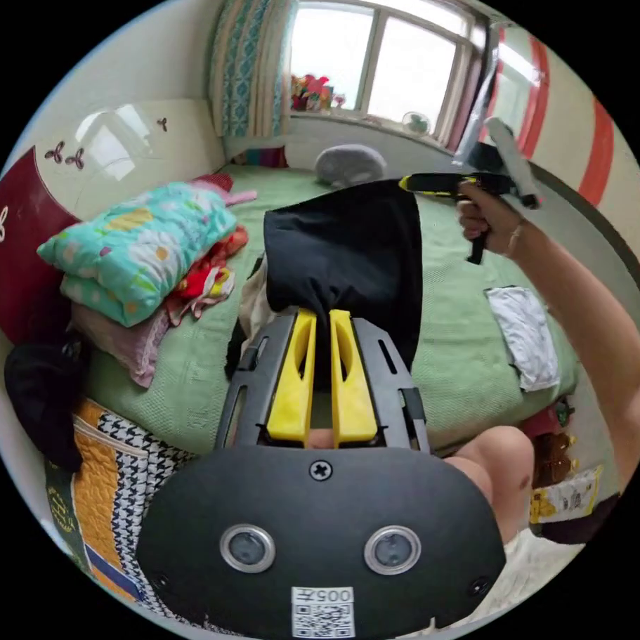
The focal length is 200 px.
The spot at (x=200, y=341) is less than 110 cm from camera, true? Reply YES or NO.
YES
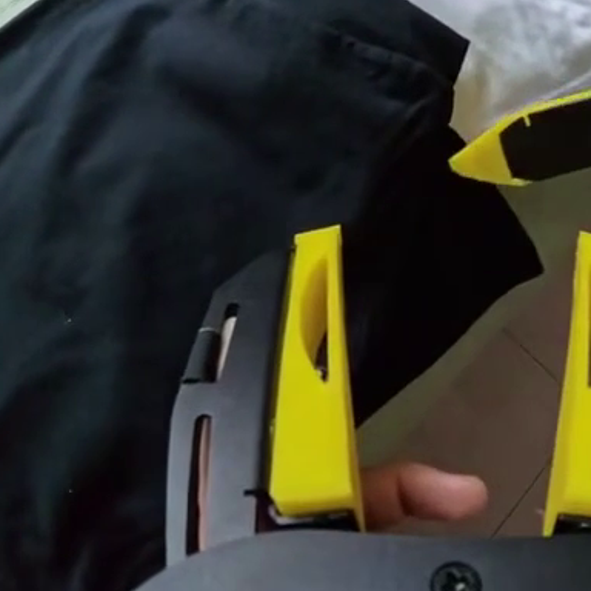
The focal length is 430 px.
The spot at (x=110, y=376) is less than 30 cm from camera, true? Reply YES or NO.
YES
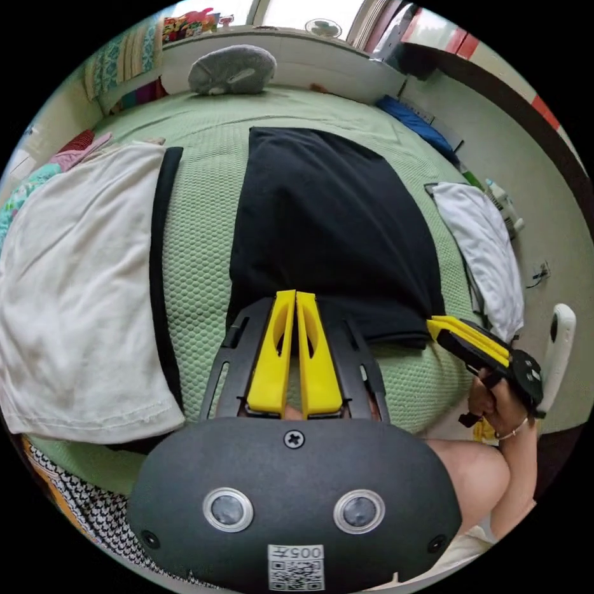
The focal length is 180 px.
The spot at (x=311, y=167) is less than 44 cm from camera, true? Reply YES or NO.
YES
